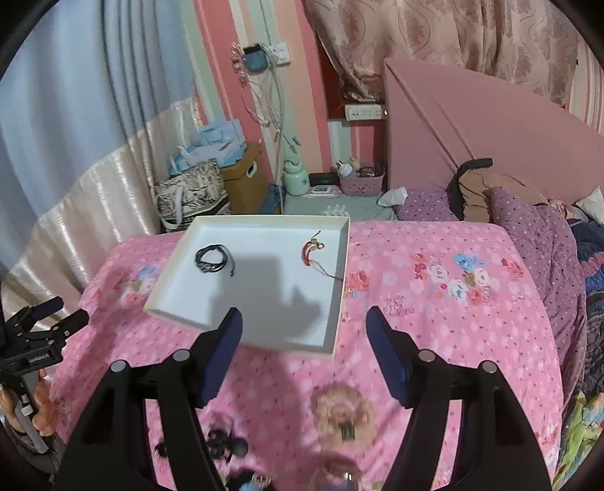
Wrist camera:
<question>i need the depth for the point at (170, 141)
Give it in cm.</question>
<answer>About 77.0 centimeters.</answer>
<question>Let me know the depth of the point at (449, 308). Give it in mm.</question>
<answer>277 millimeters, roughly.</answer>
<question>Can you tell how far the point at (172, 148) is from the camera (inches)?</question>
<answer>Looks like 31.3 inches.</answer>
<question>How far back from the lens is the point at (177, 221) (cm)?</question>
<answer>Approximately 67.6 centimeters.</answer>
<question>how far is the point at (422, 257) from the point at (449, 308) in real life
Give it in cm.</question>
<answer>Straight line: 10.0 centimeters.</answer>
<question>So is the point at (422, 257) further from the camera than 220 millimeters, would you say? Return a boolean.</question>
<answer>True</answer>
